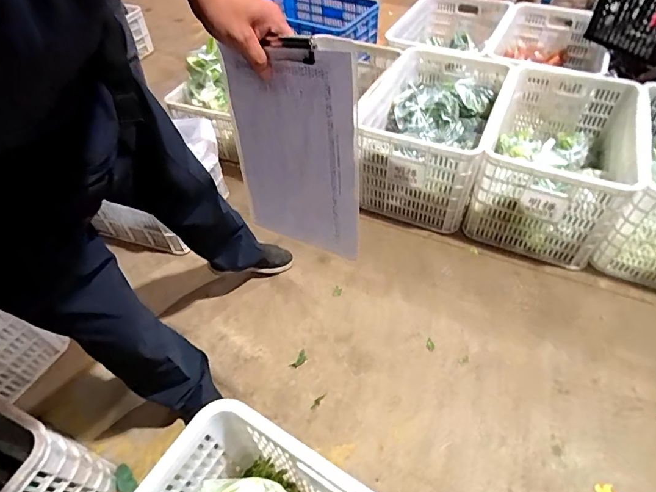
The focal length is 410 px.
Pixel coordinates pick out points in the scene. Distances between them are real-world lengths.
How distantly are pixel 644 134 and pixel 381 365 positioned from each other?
98.5 centimetres

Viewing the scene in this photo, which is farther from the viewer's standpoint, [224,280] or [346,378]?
[224,280]

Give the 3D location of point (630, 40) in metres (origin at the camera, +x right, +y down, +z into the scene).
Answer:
(1.047, -0.711, 1.407)

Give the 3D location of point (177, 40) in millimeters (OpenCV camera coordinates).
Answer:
(-842, -1152, 2308)

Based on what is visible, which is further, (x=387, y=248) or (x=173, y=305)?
(x=387, y=248)

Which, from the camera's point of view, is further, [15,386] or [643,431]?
[15,386]

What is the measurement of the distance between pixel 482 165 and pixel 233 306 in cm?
83.2

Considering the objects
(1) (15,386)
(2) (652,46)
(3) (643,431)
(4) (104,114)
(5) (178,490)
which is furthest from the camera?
(2) (652,46)

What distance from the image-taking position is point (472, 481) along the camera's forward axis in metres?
0.908

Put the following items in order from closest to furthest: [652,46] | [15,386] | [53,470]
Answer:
[53,470] < [15,386] < [652,46]

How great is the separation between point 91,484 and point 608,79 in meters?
1.811

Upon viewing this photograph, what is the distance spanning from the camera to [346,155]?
52.4 cm

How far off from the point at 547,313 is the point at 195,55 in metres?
1.522

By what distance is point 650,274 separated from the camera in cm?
118.1

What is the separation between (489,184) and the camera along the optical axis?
1.176 m

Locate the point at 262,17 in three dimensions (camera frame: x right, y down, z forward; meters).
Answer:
(-0.076, -0.267, 0.479)

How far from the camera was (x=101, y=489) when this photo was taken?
33.95 inches

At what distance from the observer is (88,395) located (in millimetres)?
1052

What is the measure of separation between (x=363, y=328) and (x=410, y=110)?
786mm

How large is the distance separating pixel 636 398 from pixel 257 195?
1043 mm

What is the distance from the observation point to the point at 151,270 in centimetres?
130.4

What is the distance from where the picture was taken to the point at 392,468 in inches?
36.88

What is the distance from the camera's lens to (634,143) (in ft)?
3.801
